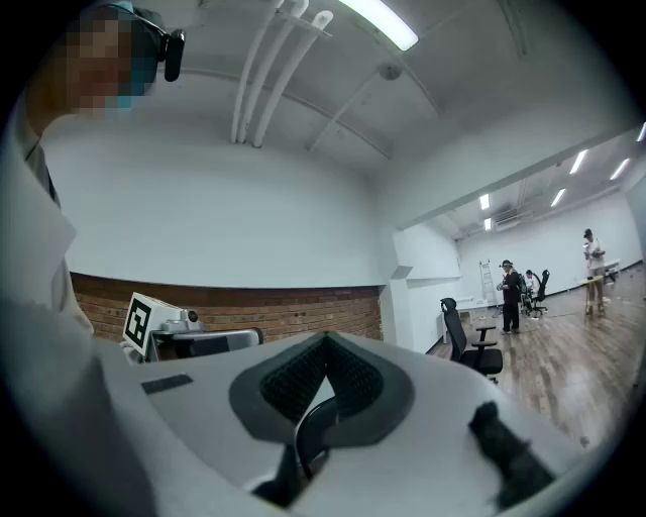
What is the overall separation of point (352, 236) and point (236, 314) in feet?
4.559

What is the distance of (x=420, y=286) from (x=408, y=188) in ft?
6.324

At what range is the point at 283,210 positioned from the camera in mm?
1320

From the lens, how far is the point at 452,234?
190.95 inches

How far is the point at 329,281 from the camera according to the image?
1402 mm

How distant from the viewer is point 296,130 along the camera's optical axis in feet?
4.825

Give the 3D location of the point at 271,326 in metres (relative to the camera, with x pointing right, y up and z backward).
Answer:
(-0.445, -0.553, -1.139)

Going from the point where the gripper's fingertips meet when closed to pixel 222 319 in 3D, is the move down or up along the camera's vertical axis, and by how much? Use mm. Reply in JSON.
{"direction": "down", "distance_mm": 399}

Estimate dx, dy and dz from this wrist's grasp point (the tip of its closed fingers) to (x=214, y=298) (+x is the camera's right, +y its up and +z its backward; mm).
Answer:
(-819, -243, -861)

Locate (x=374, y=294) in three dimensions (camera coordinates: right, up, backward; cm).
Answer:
(63.7, -46.7, -190.6)

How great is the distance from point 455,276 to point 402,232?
4189 mm

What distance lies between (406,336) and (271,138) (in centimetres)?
298.0

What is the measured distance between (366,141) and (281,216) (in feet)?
5.052

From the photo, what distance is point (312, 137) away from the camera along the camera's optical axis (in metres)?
1.592

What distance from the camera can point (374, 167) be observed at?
214.7 centimetres

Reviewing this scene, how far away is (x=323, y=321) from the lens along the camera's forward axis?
1411mm

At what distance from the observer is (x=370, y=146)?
178.6cm

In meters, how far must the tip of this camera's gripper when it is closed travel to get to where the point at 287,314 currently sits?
1.255

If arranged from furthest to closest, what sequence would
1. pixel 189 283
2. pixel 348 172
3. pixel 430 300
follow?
pixel 430 300 → pixel 348 172 → pixel 189 283

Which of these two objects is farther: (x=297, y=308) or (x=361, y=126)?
(x=361, y=126)

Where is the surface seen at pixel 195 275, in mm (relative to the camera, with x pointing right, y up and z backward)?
(-867, -111, -830)

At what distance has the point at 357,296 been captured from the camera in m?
1.732

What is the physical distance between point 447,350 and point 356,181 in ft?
11.721

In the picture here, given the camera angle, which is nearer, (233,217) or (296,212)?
(233,217)

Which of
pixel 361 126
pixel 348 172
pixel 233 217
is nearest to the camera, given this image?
pixel 233 217

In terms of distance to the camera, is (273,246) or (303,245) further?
(303,245)

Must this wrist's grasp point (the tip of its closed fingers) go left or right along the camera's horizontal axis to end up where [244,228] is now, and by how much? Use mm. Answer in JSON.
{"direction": "left", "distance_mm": 622}
